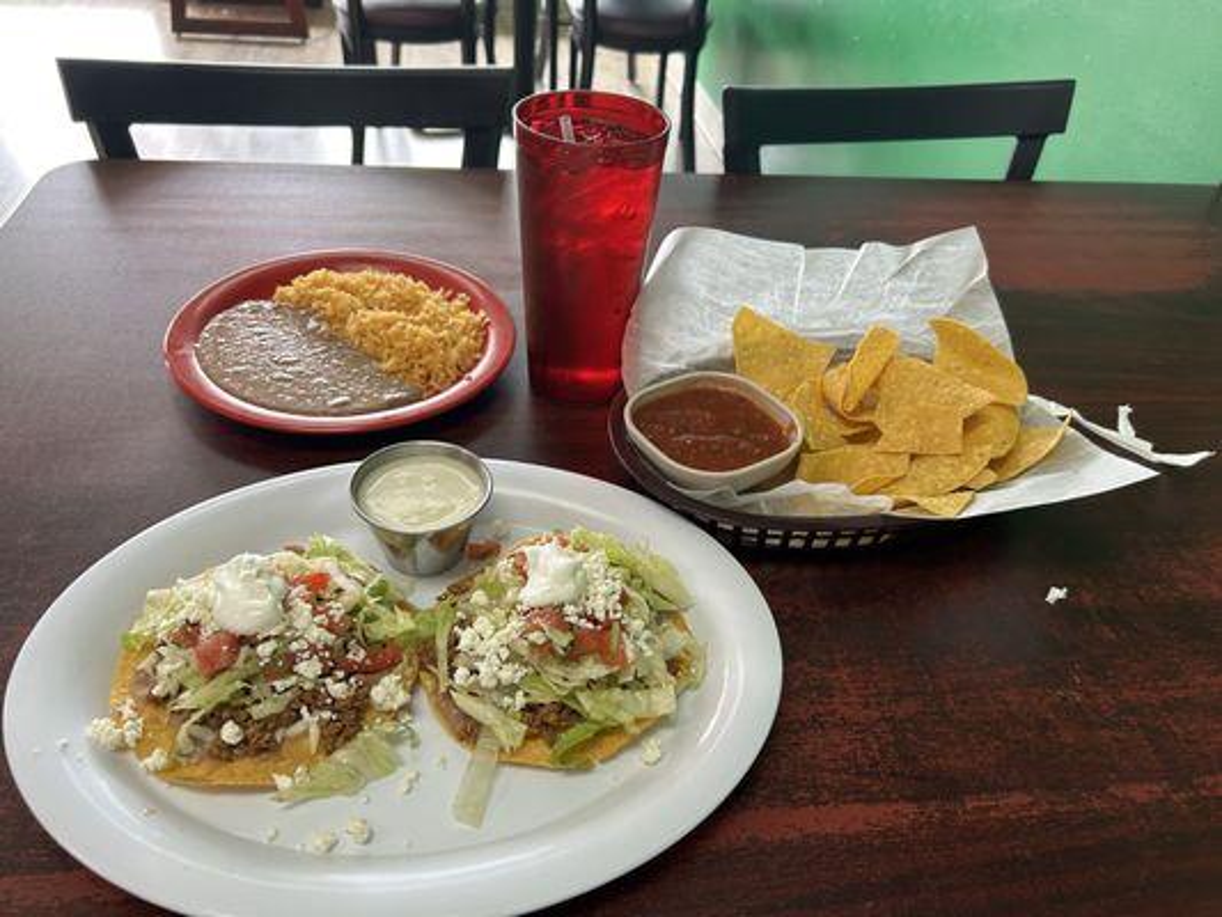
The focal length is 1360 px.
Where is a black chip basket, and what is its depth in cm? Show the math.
Position in the image: (753, 523)
Edges: (615, 455), (931, 523)
Size in pixels = √((931 − 615)² + (523 − 455)²) = 323 px
Physical size ≈ 14.5 cm
Depth = focal length × physical size / size in pixels = 1360 × 14.5 / 323 = 61.1 cm
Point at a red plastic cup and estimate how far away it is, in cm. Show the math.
Position in the image: (583, 230)
Edges: (572, 400), (594, 92)
Size in pixels = √((594 − 572)² + (400 − 92)²) = 309 px
Physical size ≈ 15.2 cm
Depth = focal length × physical size / size in pixels = 1360 × 15.2 / 309 = 66.9 cm
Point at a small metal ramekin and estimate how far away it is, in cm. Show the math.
Position in the image: (420, 539)
Edges: (413, 443), (427, 574)
Size in pixels = √((427 − 413)² + (574 − 443)²) = 132 px
Physical size ≈ 5.8 cm
Depth = focal length × physical size / size in pixels = 1360 × 5.8 / 132 = 59.8 cm
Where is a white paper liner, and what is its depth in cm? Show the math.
Position in the image: (840, 319)
Edges: (652, 273), (1207, 457)
Size in pixels = √((1207 − 652)² + (457 − 273)²) = 585 px
Physical size ≈ 32.9 cm
Depth = focal length × physical size / size in pixels = 1360 × 32.9 / 585 = 76.5 cm
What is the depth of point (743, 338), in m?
0.696
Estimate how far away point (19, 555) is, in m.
0.591
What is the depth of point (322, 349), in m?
0.713
